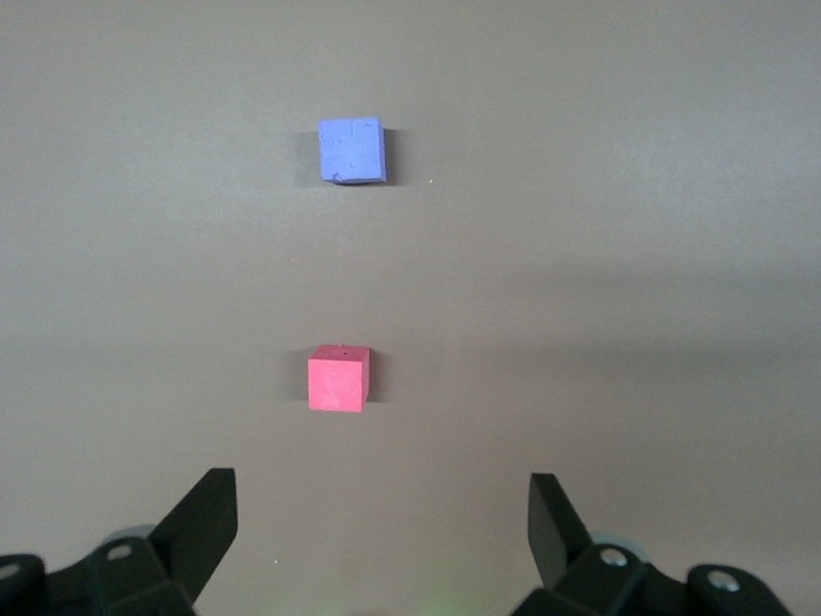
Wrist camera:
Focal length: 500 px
Which way is the pinkish-red cube at (338, 366) from the gripper, left or right?
(A) right
(B) left
B
What side-to-side motion aligns the claw with the purple-blue cube at (352, 141)?
(A) left 5 cm
(B) right 5 cm
A
According to the camera on the gripper, do we move up or down to point at the purple-blue cube at (352, 141)?
(A) up
(B) down
A
Does the TCP fall short of the pinkish-red cube at (338, 366) after 20 cm along its heading?
(A) No
(B) Yes
B
